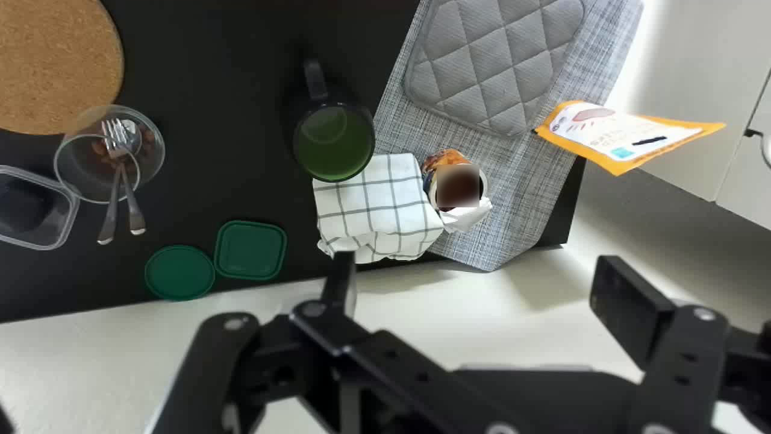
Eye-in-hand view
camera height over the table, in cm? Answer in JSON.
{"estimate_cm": 55.9}
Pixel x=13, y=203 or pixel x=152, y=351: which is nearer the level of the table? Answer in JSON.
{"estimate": "pixel x=13, y=203"}
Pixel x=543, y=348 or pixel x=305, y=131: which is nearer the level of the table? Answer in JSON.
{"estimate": "pixel x=305, y=131"}
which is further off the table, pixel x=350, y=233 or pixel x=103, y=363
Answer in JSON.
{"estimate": "pixel x=103, y=363"}
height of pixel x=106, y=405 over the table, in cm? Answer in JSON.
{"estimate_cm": 15.3}
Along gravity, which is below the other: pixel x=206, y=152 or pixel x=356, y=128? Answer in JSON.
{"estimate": "pixel x=206, y=152"}
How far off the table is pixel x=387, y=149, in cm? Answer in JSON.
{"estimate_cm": 0.0}
